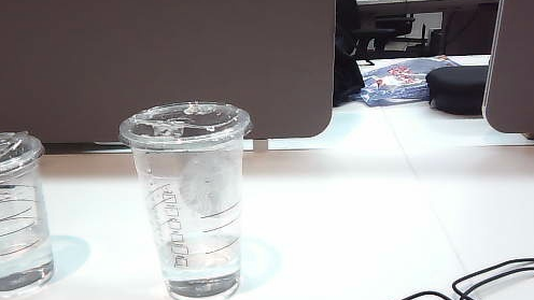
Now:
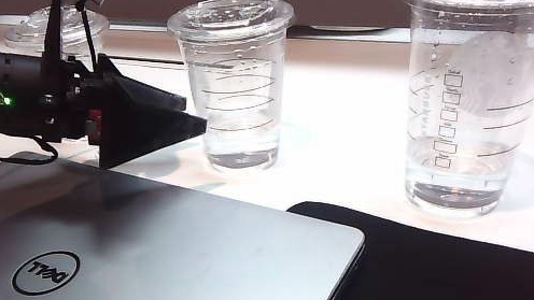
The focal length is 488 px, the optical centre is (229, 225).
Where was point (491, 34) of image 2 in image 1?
[186, 163]
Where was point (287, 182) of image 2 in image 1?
[63, 295]
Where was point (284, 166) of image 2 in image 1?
[62, 278]
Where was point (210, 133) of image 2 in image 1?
out of view
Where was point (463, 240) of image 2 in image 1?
out of view
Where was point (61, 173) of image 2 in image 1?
out of view
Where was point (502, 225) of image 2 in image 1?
out of view
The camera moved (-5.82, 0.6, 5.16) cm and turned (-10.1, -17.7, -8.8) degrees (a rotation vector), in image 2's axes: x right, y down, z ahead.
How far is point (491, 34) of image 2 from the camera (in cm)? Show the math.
Same point in image 1: (186, 163)
Lens distortion: small
Corrected for the turn = (186, 163) rotated by (10.1, 17.7, 8.8) degrees = (358, 75)
Shift in x = 358 - 491 = -133 px
Pixels from centre = 358 - 229 = 129 px
Depth = (focal length * move right - pixels from centre * move ahead) / shift = (488 * (-5.82) - 129 * 5.16) / (-133) = (-2840.16 - 665.64) / (-133) = -3505.8 / (-133) = 26.4 cm
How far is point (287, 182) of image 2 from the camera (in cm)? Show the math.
Same point in image 1: (63, 295)
Lens distortion: small
Corrected for the turn = (63, 295) rotated by (10.1, 17.7, 8.8) degrees = (218, 193)
Shift in x = 218 - 287 = -69 px
Pixels from centre = 218 - 229 = -11 px
Depth = (focal length * move right - pixels from centre * move ahead) / shift = (488 * (-5.82) - (-11) * 5.16) / (-69) = (-2840.16 - (-56.76)) / (-69) = -2783.4 / (-69) = 40.3 cm
